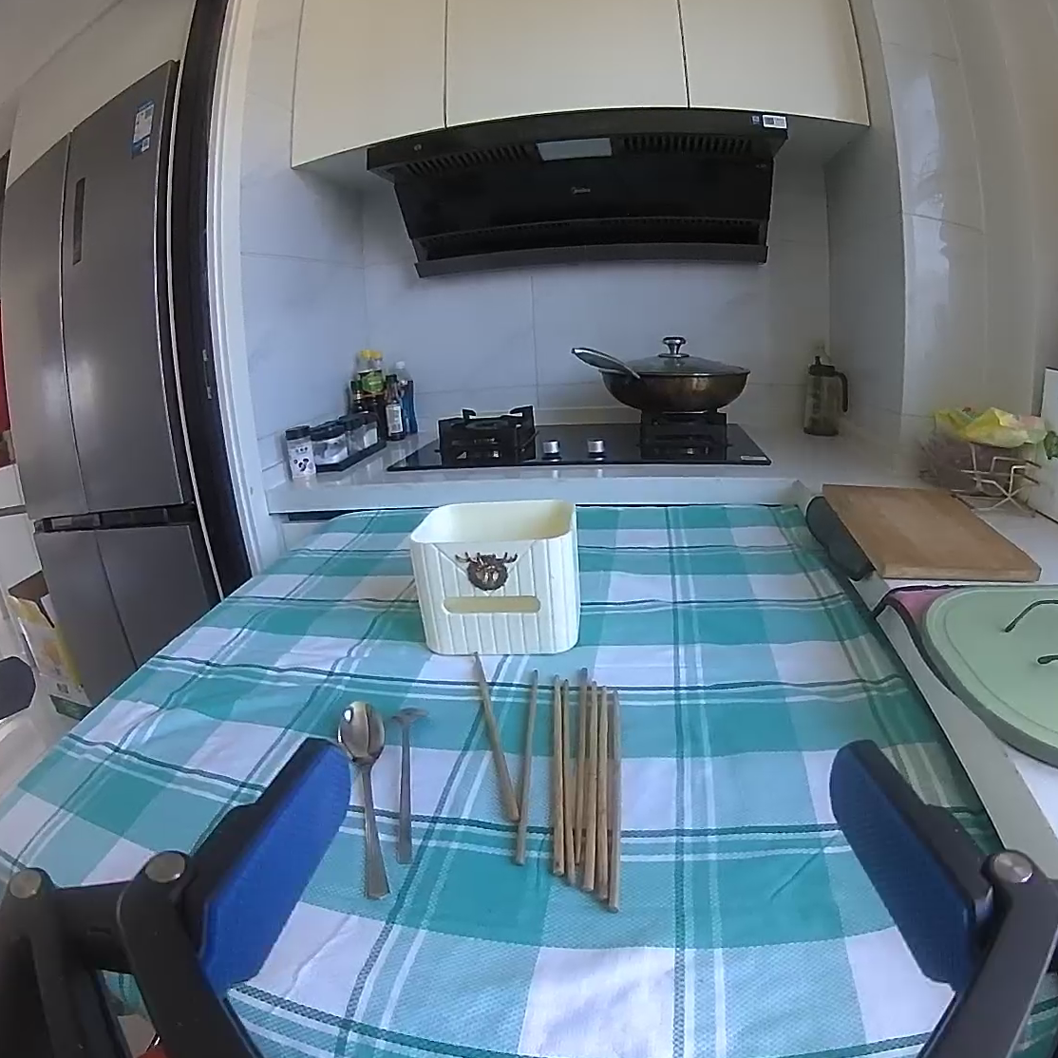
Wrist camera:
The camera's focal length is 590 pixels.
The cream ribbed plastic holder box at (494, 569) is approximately 0.158 m in width.
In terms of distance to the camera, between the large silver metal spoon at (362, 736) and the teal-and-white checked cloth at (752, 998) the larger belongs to the large silver metal spoon.
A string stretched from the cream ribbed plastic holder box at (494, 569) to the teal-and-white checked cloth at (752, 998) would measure 0.419 m.
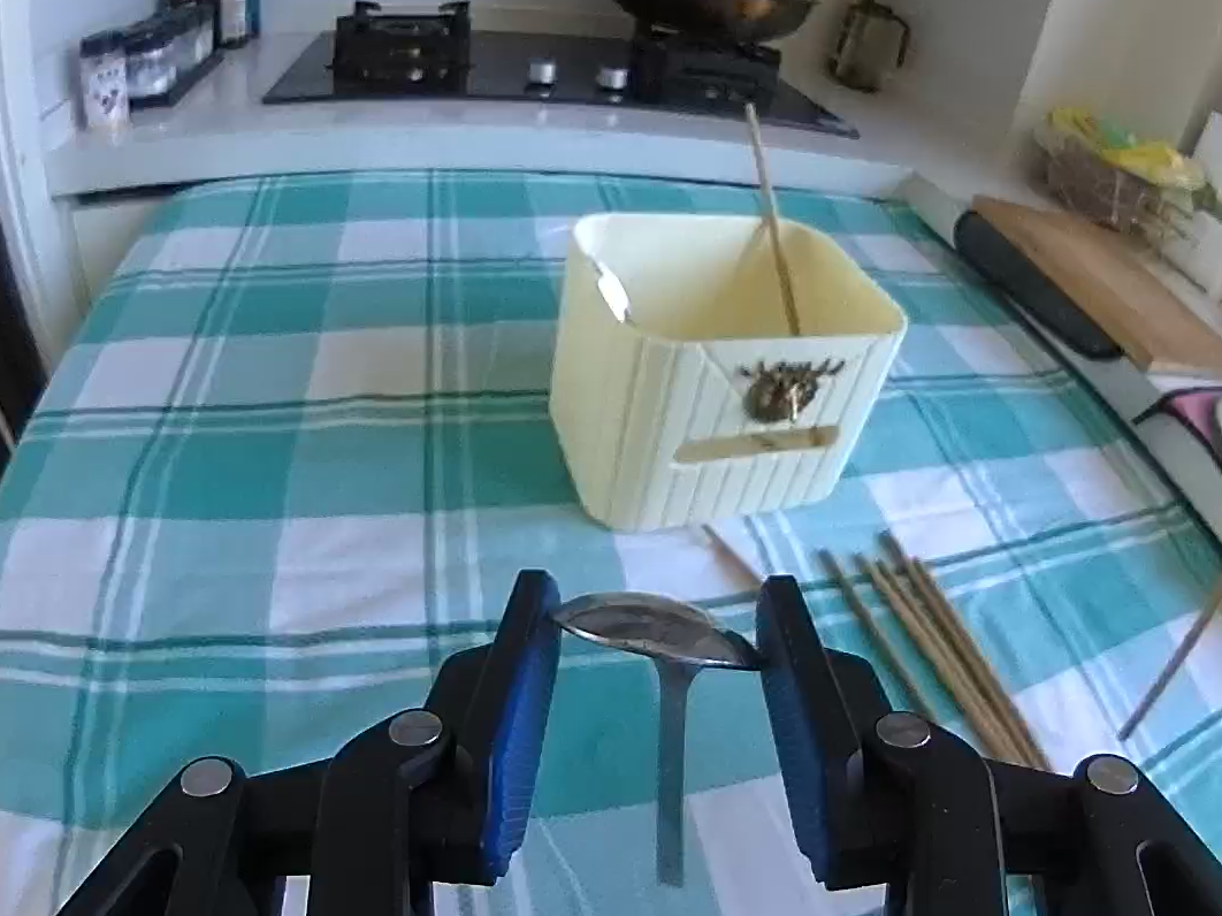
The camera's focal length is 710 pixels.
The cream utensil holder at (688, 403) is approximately 0.177 m in width.
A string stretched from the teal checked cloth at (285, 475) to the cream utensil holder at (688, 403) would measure 0.225 m.
